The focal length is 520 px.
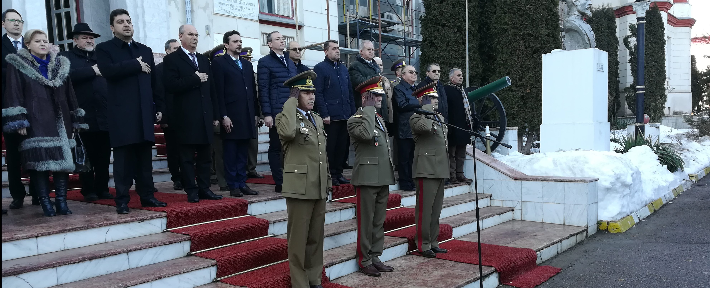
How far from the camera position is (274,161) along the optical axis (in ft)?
18.8

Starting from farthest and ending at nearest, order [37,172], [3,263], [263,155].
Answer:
[263,155] > [37,172] > [3,263]

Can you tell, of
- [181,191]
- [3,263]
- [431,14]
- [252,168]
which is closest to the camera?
[3,263]

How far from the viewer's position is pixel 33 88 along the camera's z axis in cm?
425

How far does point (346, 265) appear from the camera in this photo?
4.51m

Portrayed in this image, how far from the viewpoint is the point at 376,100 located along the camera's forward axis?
4527 millimetres

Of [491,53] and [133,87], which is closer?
[133,87]

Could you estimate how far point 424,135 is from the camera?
200 inches

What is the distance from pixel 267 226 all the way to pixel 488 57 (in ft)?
40.0

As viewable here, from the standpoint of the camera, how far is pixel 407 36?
19.7 metres

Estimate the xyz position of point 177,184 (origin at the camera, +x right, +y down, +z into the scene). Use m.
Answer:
(-2.06, 0.47, 6.00)

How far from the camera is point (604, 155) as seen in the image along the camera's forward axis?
7570 millimetres

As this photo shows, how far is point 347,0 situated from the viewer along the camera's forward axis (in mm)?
17500

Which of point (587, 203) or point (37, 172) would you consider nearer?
point (37, 172)

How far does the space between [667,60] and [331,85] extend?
93.7 ft

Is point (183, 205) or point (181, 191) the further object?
point (181, 191)

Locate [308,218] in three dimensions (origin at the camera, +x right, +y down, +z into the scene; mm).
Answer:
(-337, 544, 3762)

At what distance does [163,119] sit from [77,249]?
184 cm

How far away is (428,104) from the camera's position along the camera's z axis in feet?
16.5

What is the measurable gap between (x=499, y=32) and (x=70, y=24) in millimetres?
9827

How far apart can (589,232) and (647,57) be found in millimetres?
19620

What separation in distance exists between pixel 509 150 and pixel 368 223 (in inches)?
320

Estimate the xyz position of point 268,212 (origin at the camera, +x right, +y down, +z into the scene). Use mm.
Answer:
(-855, 682, 5125)
